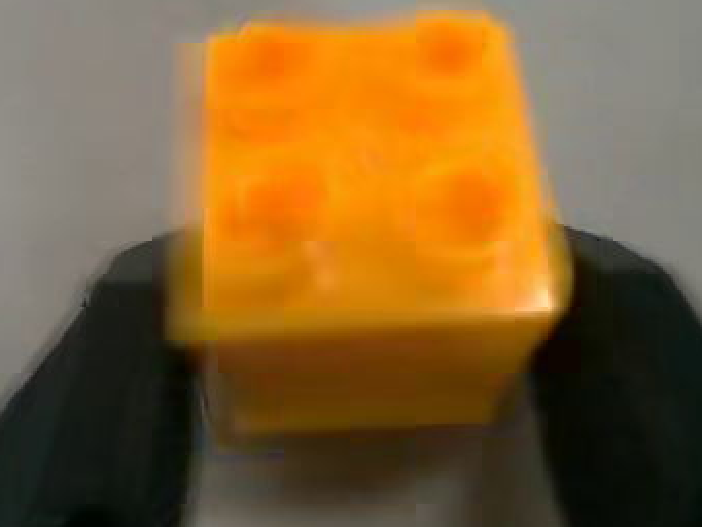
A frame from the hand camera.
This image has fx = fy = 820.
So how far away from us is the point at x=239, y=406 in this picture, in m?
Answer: 0.086 meters
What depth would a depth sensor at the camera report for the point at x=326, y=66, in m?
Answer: 0.081 meters
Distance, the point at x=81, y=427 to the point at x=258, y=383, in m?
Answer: 0.022 meters
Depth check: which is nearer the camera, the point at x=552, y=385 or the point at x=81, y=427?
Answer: The point at x=81, y=427
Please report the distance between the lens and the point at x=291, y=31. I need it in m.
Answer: 0.083 meters
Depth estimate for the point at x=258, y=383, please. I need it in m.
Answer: 0.080 meters
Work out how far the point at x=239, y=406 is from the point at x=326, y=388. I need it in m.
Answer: 0.010 meters
